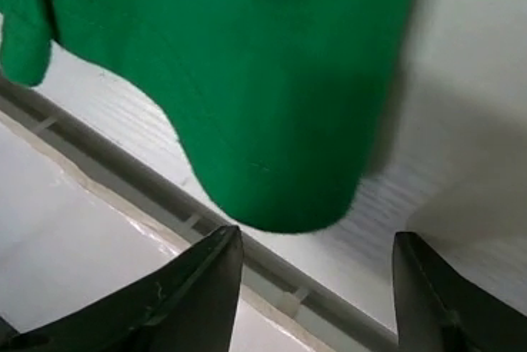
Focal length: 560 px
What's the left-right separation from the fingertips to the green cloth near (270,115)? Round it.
1 centimetre left
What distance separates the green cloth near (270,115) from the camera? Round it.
Approx. 13 centimetres
